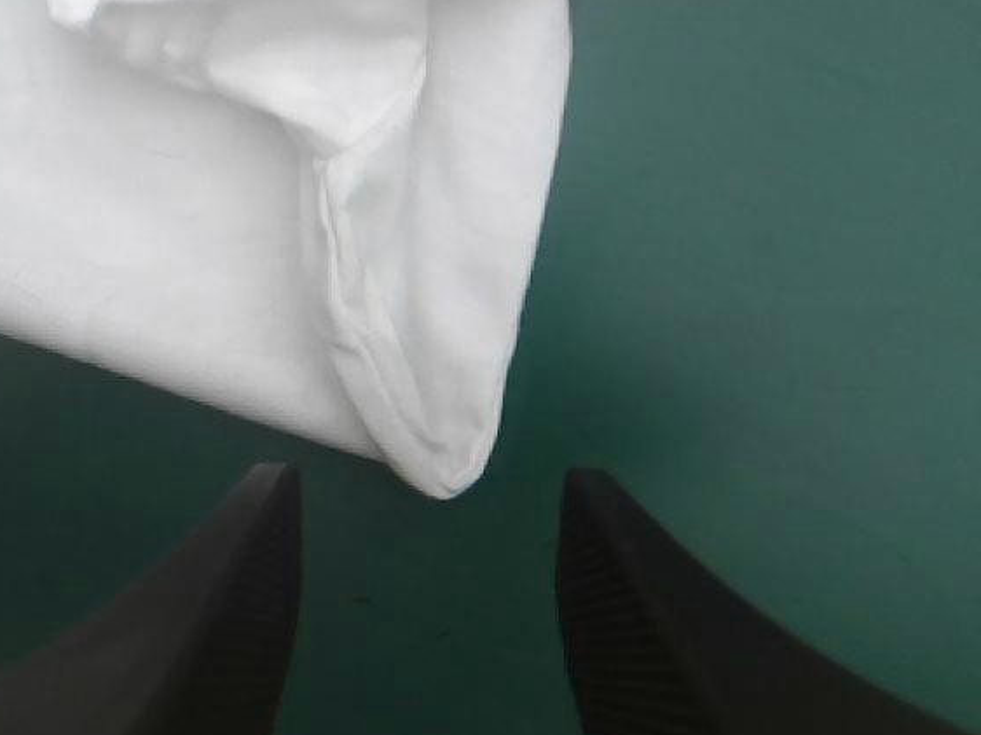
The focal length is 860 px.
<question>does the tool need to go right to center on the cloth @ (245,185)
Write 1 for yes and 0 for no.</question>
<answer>0</answer>
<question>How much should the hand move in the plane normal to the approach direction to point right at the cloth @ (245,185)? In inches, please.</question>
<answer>1.6 to the left, 1.2 up</answer>
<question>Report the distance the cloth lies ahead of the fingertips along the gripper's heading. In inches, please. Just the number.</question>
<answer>3.1</answer>
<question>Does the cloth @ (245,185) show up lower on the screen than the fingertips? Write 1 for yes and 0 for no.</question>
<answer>0</answer>
